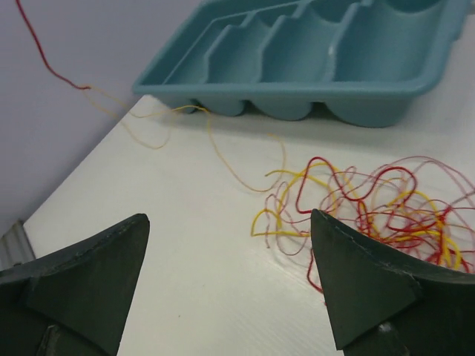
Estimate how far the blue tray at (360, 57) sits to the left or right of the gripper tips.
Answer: Roughly 18.2 centimetres to the right for the blue tray.
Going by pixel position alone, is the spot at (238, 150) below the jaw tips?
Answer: No.
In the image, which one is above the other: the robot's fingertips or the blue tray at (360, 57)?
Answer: In the image, the blue tray at (360, 57) is above the robot's fingertips.
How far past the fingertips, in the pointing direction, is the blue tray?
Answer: 32.4 centimetres or so.
